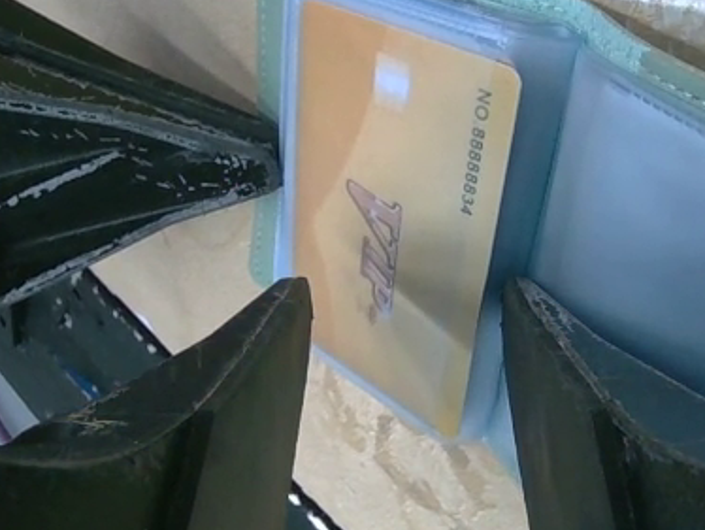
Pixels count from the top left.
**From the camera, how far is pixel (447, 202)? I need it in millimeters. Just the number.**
140

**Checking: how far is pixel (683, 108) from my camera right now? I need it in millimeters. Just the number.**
110

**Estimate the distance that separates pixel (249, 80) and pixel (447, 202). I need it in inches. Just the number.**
3.0

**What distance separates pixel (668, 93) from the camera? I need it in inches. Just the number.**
4.4

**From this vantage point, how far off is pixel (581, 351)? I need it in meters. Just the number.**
0.103

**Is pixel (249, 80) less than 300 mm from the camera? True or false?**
true

